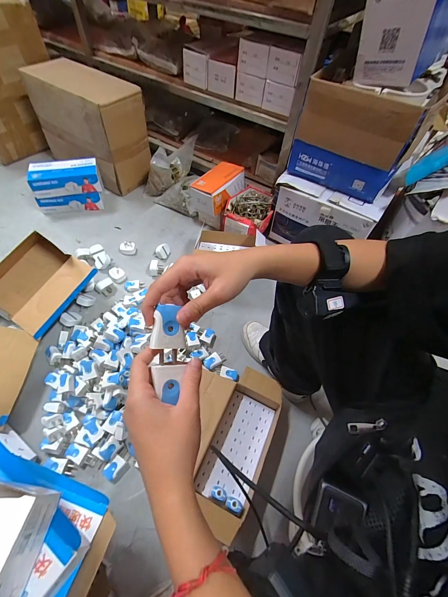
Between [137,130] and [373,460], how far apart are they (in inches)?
44.87

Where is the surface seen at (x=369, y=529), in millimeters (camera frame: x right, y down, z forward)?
(137, 218, 260)

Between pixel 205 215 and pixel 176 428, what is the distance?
34.11 inches

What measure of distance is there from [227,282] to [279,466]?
1.714 ft

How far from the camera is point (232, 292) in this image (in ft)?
0.841

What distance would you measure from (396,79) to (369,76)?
5.7 centimetres

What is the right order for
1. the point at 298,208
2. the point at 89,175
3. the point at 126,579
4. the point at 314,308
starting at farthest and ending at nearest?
1. the point at 89,175
2. the point at 298,208
3. the point at 126,579
4. the point at 314,308

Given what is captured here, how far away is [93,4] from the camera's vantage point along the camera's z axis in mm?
1018

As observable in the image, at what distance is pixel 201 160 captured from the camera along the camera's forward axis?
3.484 feet

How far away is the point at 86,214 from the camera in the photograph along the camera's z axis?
99.9 centimetres

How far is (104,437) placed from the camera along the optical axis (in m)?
0.569

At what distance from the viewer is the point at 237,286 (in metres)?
0.258

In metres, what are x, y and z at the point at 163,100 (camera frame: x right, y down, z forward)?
(-0.222, -0.728, 0.971)

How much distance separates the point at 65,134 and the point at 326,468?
125.2 centimetres

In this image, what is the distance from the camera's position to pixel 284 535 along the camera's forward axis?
0.516 m

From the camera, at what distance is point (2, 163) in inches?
42.39

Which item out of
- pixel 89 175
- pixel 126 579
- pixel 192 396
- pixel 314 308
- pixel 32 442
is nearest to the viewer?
pixel 192 396

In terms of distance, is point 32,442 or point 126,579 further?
point 32,442

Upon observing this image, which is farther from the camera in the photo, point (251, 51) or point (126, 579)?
point (251, 51)

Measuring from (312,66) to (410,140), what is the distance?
31.2 cm

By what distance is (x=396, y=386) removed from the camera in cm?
34.8

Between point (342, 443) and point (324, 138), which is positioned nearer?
point (342, 443)

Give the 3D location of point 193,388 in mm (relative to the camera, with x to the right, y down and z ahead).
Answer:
(-27, 79, 237)
